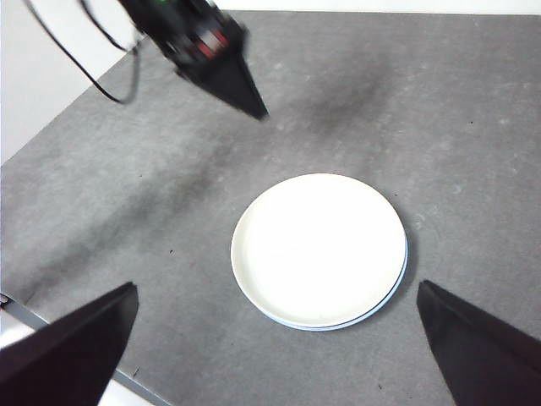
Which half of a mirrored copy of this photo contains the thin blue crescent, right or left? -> left
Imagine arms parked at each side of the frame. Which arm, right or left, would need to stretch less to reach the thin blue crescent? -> right
